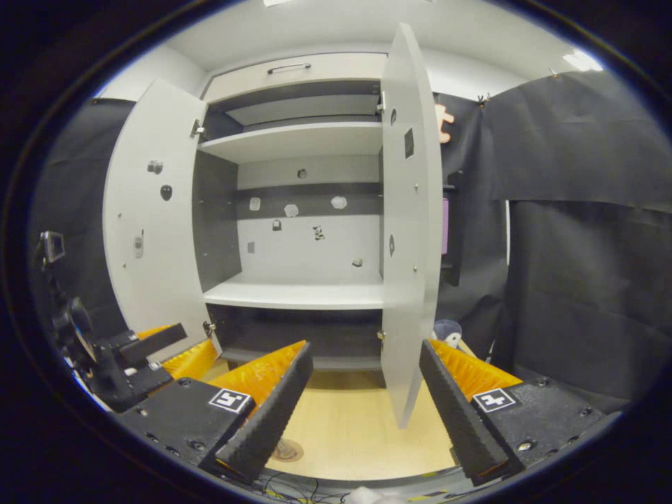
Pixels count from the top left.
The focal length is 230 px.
Work out how far the grey-and-white plush toy at x=449, y=330 is from the camera's viewpoint. Give it in inches. Use a full sentence.
In this image, the depth of the grey-and-white plush toy at x=449, y=330 is roughly 21.3 inches.

What's the distance from my viewpoint to the spot at x=323, y=324 (inches)? Use a full sentence.
The spot at x=323, y=324 has a depth from the camera of 30.8 inches.

Looking at this photo, what's the depth of the light wooden table at x=355, y=427 (inches)? Use a full sentence.
In this image, the depth of the light wooden table at x=355, y=427 is roughly 15.7 inches.

Checking: how far is the spot at x=263, y=219 from my camera right now (inches)? Use a full sentence.
Along the camera's viewing axis, the spot at x=263, y=219 is 29.6 inches out.

Estimate how far from the lens the spot at x=348, y=300 is. Give it in inches. Use a full sentence.
The range from the camera to the spot at x=348, y=300 is 20.1 inches.

The spot at x=184, y=273 and the spot at x=227, y=390: which of them is farther from the lens? Use a full sentence.
Comparing the spot at x=184, y=273 with the spot at x=227, y=390, the object at greater depth is the spot at x=184, y=273.

For the log: distance between the spot at x=184, y=273 and the light wooden table at x=355, y=427 (inches)? Use a full sentence.
The distance separating the spot at x=184, y=273 and the light wooden table at x=355, y=427 is roughly 23.7 inches.

Determine the distance from the spot at x=323, y=324 to the spot at x=348, y=300. Give it in inches. Use a full sentence.
The actual distance between the spot at x=323, y=324 and the spot at x=348, y=300 is close to 13.0 inches.

